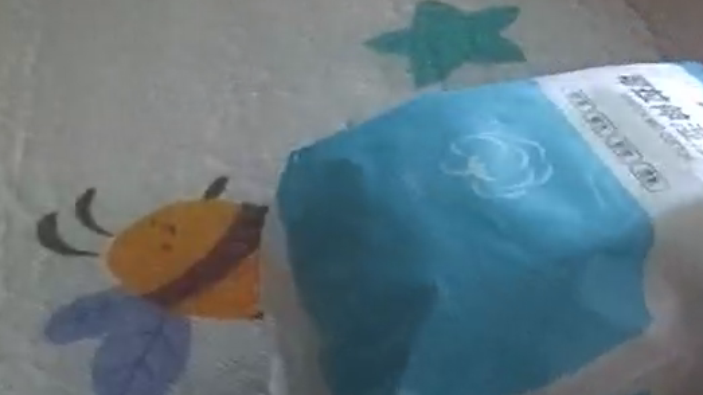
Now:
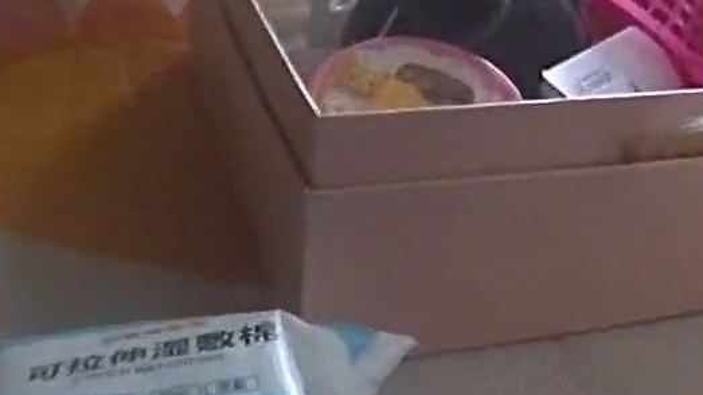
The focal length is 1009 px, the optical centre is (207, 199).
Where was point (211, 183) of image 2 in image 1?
out of view
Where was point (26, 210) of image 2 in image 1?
out of view
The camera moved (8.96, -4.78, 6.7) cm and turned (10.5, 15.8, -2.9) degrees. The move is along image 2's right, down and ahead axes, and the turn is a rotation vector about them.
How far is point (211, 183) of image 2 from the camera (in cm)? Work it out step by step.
Match in image 1: out of view, so can't triangulate
Depth by eye ≈ 32.8 cm
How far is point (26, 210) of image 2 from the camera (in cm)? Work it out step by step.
Match in image 1: out of view, so can't triangulate
Depth by eye ≈ 31.7 cm
